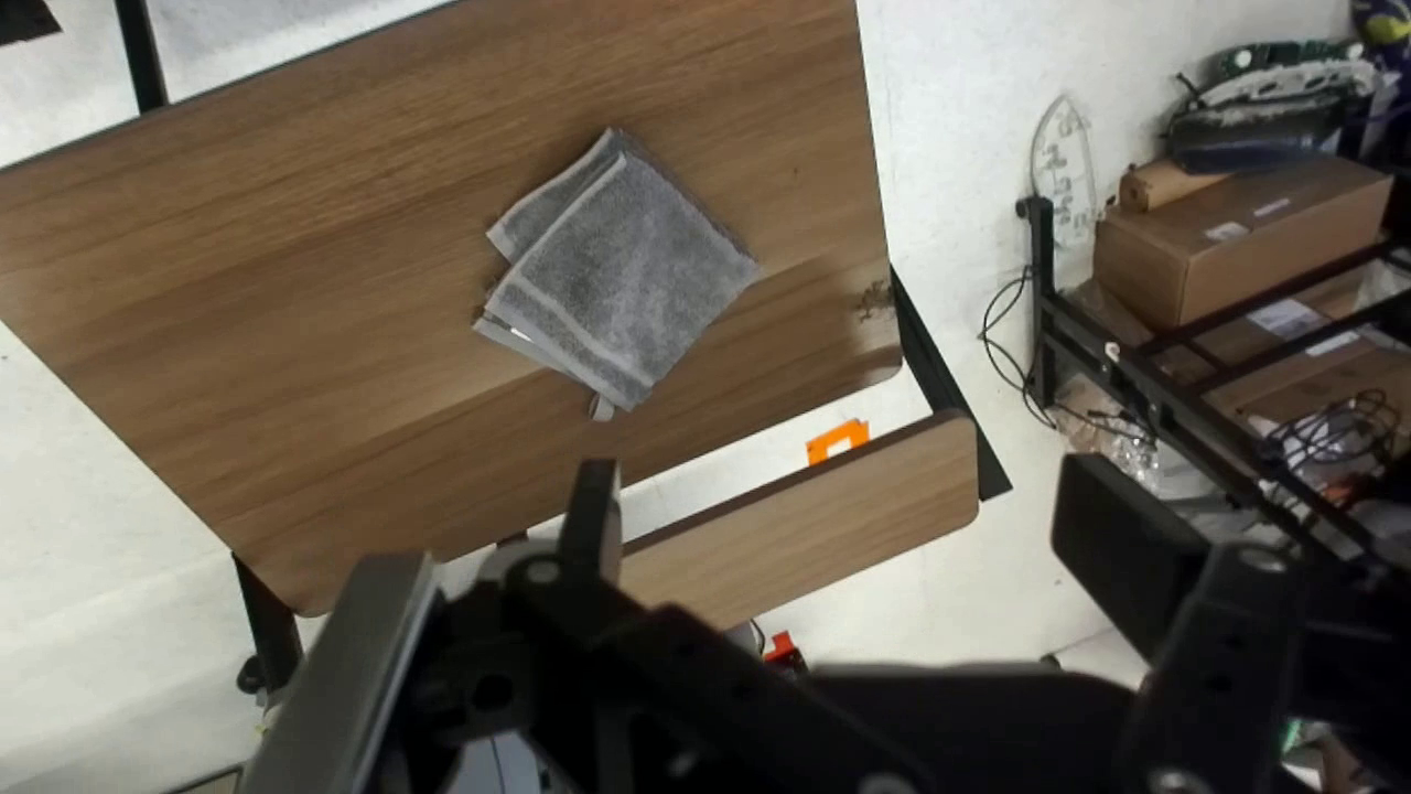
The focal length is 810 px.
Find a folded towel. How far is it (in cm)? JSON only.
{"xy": [634, 270], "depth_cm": 64.0}
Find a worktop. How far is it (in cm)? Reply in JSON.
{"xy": [276, 287], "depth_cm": 58.1}
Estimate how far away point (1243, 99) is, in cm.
154.6
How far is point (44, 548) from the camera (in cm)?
143.0
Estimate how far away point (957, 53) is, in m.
1.374
